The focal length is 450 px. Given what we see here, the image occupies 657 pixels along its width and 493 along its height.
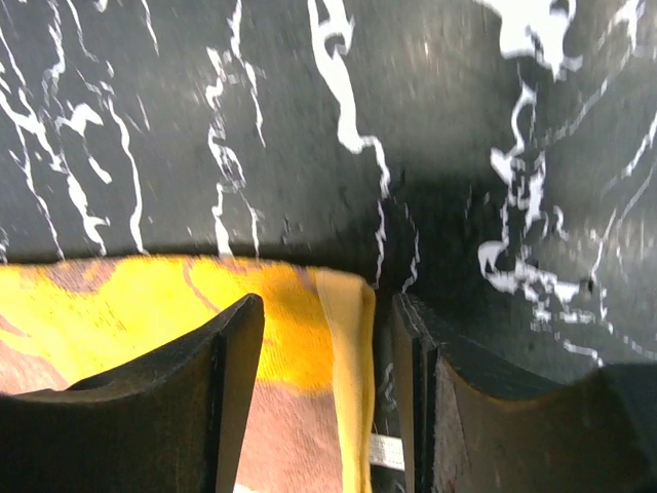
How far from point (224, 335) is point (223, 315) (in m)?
0.012

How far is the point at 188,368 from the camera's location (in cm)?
8.4

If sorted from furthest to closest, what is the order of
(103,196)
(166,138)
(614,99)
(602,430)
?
1. (103,196)
2. (166,138)
3. (614,99)
4. (602,430)

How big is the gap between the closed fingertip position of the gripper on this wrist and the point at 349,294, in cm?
0.9

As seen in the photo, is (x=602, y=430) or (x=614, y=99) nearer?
(x=602, y=430)

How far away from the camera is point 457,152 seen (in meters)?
0.129

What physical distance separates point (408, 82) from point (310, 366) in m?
0.107

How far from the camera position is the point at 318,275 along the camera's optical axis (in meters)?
0.157

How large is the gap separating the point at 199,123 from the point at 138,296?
0.268 ft

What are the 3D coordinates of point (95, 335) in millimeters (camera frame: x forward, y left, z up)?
(212, 108, -41)

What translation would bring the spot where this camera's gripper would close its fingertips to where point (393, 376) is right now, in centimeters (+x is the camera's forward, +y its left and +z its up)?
(0.3, -2.3, -2.6)

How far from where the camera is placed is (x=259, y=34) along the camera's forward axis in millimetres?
139

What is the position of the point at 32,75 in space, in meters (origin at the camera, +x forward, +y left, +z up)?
(0.179, 0.116, 0.067)

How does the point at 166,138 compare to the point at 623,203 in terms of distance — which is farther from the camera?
the point at 166,138

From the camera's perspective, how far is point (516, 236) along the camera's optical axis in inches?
5.17

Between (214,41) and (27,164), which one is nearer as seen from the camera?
(214,41)

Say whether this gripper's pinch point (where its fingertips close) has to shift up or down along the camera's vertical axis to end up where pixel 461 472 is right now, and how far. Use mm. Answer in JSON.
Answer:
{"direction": "down", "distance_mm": 17}

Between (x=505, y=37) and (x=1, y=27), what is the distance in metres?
0.185

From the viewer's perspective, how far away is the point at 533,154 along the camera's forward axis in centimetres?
12.1

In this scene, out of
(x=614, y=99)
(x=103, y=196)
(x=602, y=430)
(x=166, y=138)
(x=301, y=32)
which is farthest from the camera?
(x=103, y=196)

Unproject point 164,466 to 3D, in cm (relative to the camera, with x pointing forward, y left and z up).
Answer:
(7.1, 2.6, -3.5)

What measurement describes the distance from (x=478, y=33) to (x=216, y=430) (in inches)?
4.63

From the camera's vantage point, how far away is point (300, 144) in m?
0.147

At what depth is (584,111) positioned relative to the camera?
0.113 m

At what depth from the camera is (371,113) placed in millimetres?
135

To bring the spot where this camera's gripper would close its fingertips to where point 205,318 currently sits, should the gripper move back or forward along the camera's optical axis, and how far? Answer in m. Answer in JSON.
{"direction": "forward", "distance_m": 0.034}

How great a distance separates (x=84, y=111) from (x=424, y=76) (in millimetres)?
132
